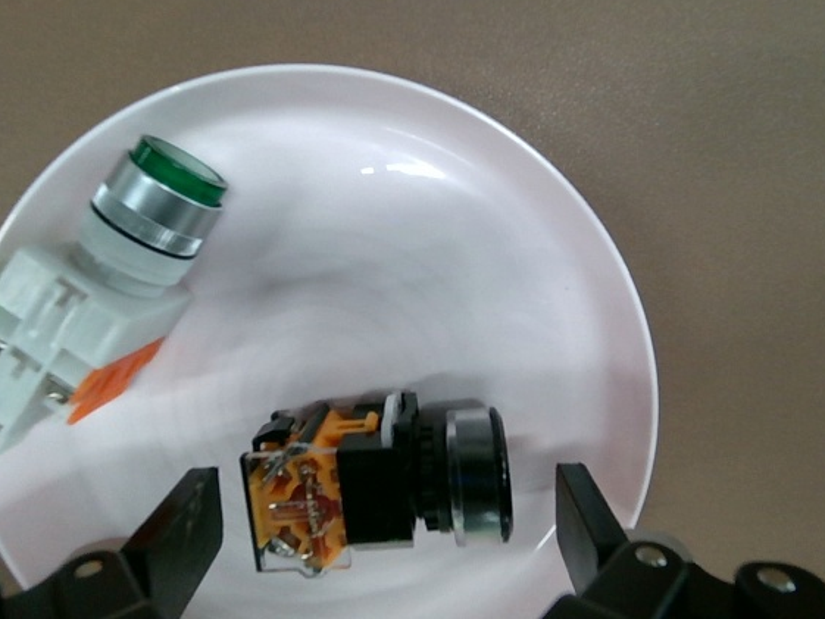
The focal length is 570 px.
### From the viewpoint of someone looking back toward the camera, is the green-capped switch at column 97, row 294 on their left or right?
Right

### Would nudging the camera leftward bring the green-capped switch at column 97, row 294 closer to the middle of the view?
Yes

